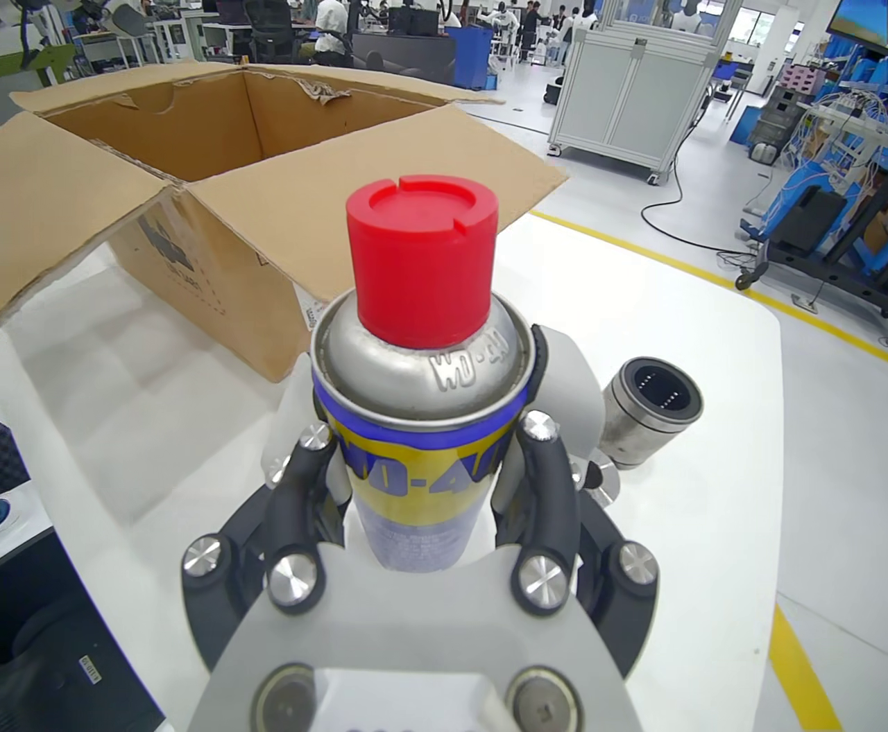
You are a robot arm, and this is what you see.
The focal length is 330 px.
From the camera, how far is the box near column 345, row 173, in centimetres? around 18.2 cm
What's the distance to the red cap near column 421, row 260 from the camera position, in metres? around 0.064 m
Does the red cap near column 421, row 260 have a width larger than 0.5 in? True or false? true
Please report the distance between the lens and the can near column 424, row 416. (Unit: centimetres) around 7.7 cm
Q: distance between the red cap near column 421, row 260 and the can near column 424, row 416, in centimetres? around 3.5 cm
